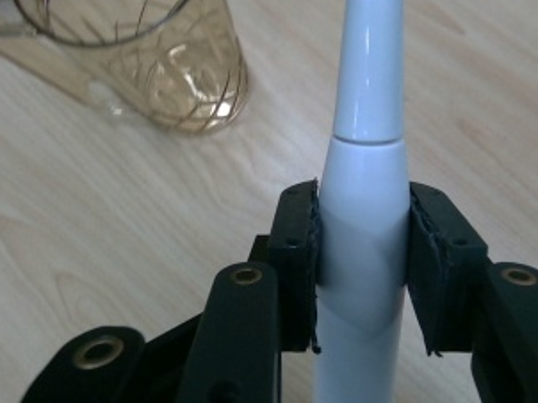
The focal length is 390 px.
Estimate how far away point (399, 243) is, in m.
0.09
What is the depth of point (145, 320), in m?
0.21
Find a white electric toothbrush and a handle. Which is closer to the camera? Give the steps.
White electric toothbrush: pixel (366, 177), depth ≈ 8.4 cm
Handle: pixel (11, 40), depth ≈ 16.9 cm
Compare the depths: 8.4 < 16.9
Closer: white electric toothbrush
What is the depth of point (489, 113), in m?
0.24
